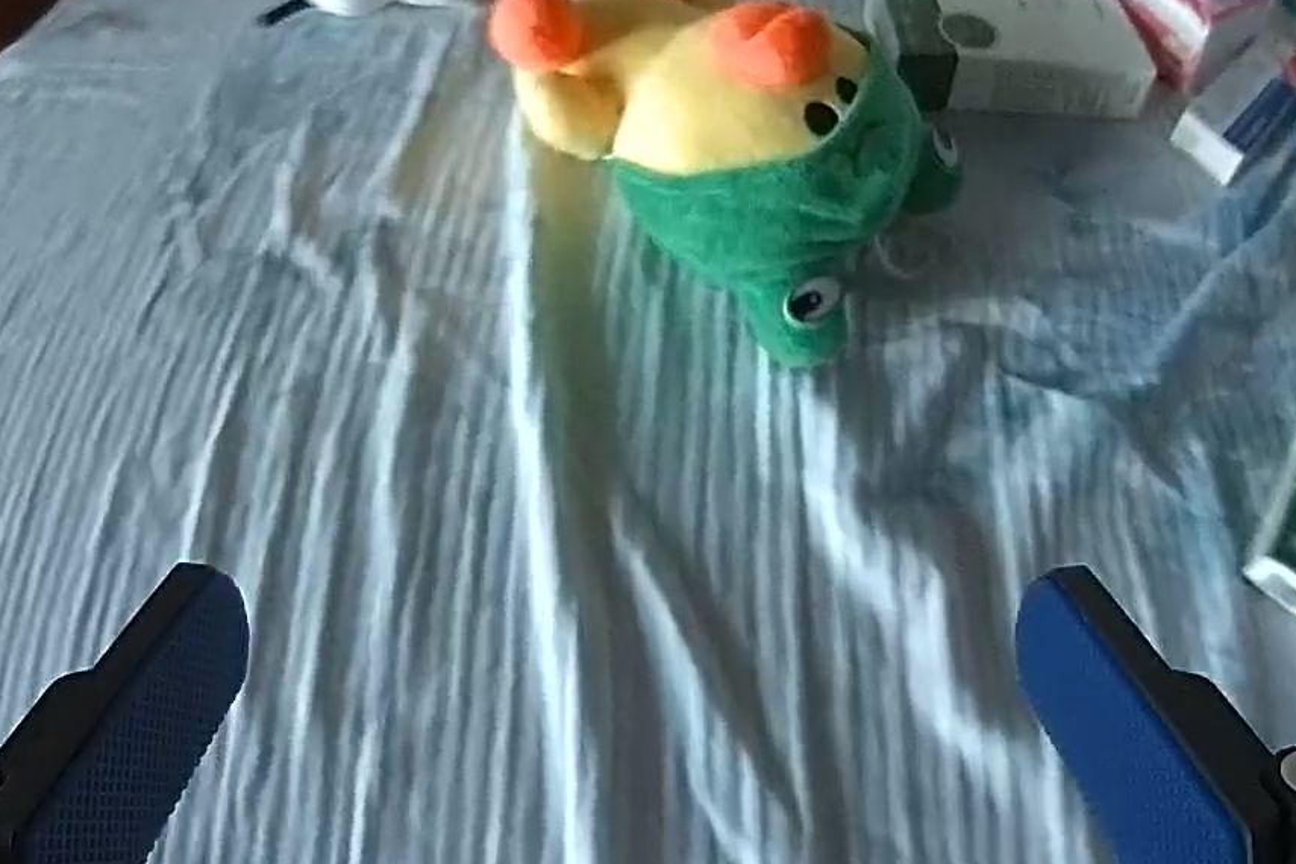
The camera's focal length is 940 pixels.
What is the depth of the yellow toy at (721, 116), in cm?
34.0
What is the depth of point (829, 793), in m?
0.26
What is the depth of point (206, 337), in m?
0.37
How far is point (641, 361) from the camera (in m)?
0.36
